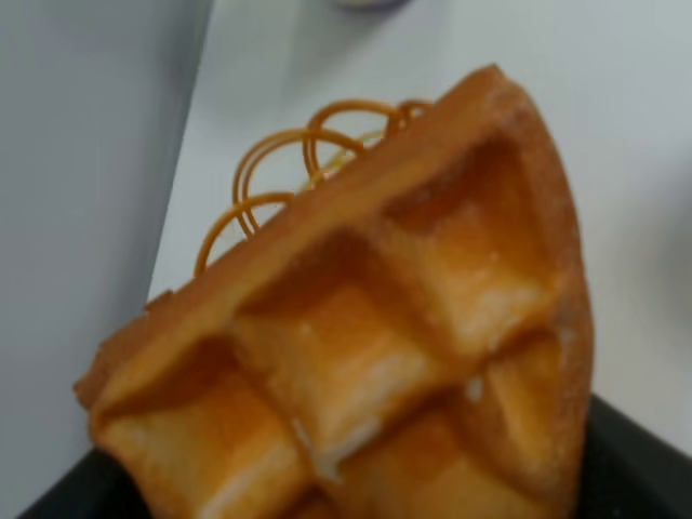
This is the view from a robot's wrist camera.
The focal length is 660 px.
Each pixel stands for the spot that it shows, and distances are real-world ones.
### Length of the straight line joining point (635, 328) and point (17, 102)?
204mm

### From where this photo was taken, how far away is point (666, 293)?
173mm

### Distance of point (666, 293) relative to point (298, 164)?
131mm

